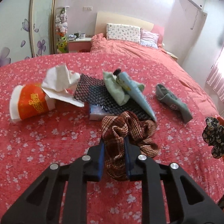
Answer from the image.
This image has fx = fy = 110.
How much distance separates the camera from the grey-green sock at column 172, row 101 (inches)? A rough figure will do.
Looking through the camera, the grey-green sock at column 172, row 101 is about 8 in away.

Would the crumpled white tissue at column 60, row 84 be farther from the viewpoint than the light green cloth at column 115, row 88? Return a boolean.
false

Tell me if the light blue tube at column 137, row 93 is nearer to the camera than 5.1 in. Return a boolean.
false

